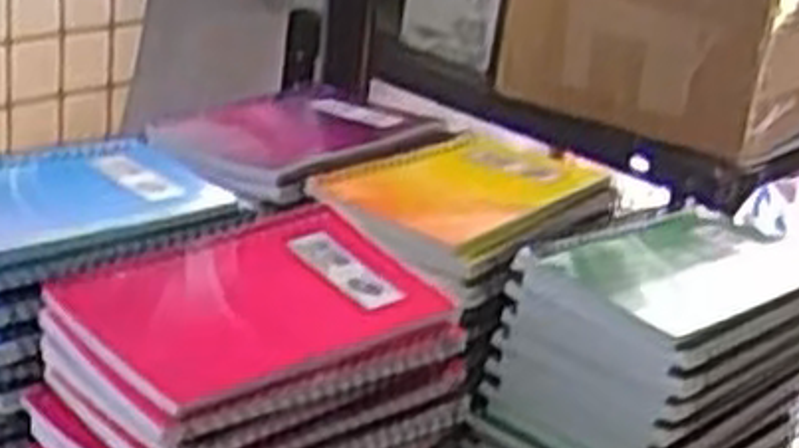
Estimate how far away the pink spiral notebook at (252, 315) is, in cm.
53.8
